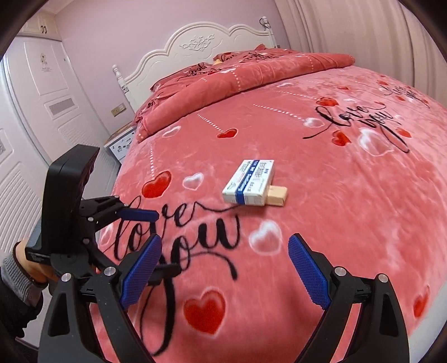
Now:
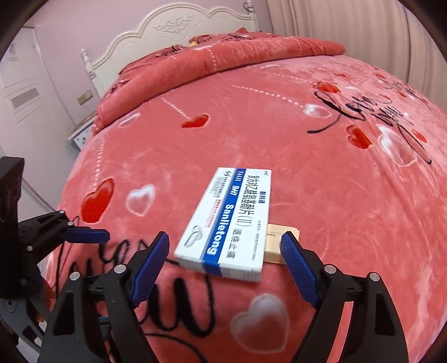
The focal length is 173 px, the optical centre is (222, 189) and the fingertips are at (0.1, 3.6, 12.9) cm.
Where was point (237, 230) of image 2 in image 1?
[252, 182]
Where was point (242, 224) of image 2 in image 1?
[255, 180]
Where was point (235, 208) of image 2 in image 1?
[252, 175]
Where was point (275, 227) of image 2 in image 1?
[273, 187]
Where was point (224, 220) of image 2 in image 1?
[246, 179]
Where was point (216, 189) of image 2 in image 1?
[242, 169]
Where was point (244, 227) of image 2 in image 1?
[256, 181]
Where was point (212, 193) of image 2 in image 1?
[240, 170]
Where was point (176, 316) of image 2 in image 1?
[216, 239]
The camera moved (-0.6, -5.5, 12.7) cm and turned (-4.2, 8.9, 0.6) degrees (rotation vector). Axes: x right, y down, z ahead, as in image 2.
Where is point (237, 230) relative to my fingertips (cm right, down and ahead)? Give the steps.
Match in image 1: (252, 182)
Lens distortion: small
Without the rotation = (252, 182) rotated by (4.2, -8.9, -0.6) degrees = (225, 169)
Shift in y = 169 - 230 = -61 px
Pixels from centre = 169 - 189 = -20 px
Depth = (focal length · move down - pixels from centre · move ahead) / shift = (173 · (-5.5) - (-20) · 12.7) / (-61) = (-951.5 - (-254)) / (-61) = -697.5 / (-61) = 11.4 cm
Right of the camera = (x - centre x) · depth / focal length = (237 - 222) · 11.4 / 173 = 1.0 cm
Down from the camera = (y - centre y) · depth / focal length = (230 - 189) · 11.4 / 173 = 2.7 cm
From the fingertips = (right, down, depth) - fingertips = (1.0, 2.7, 11.4) - (0.1, 3.6, 12.9) = (0.9, -0.9, -1.5) cm
Would closing now pinch that exact spot? maybe
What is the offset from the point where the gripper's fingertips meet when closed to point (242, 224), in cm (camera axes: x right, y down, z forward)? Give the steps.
Match in image 1: (255, 180)
Lens distortion: small
Without the rotation = (255, 180) rotated by (4.2, -8.9, -0.6) degrees = (228, 167)
Shift in y = 167 - 224 = -57 px
Pixels from centre = 167 - 189 = -22 px
Depth = (focal length · move down - pixels from centre · move ahead) / shift = (173 · (-5.5) - (-22) · 12.7) / (-57) = (-951.5 - (-279.4)) / (-57) = -672.1 / (-57) = 11.8 cm
Right of the camera = (x - centre x) · depth / focal length = (242 - 222) · 11.8 / 173 = 1.4 cm
Down from the camera = (y - centre y) · depth / focal length = (224 - 189) · 11.8 / 173 = 2.4 cm
From the fingertips = (right, down, depth) - fingertips = (1.4, 2.4, 11.8) - (0.1, 3.6, 12.9) = (1.3, -1.2, -1.1) cm
Would closing now pinch that exact spot? maybe
